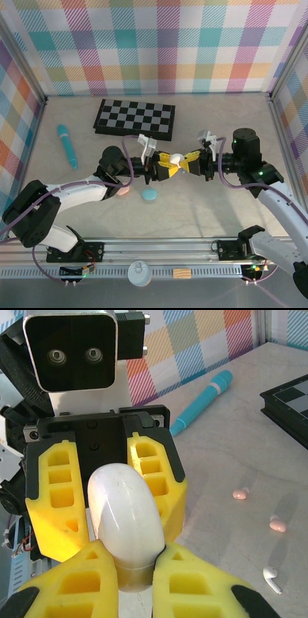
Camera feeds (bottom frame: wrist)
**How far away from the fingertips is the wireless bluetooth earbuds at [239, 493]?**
approx. 363 millimetres

